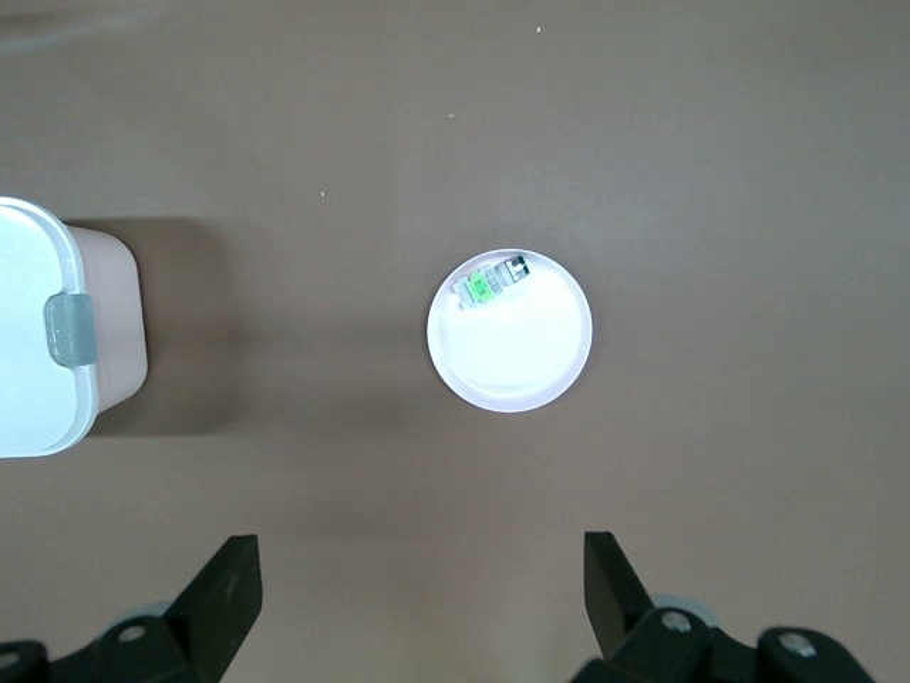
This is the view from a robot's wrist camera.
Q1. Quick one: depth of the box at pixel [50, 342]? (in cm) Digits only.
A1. 49.1

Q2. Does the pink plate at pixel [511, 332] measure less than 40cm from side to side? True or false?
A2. True.

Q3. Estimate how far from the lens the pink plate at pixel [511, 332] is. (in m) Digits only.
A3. 0.631

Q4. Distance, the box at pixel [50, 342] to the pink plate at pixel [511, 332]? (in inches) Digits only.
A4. 17.7

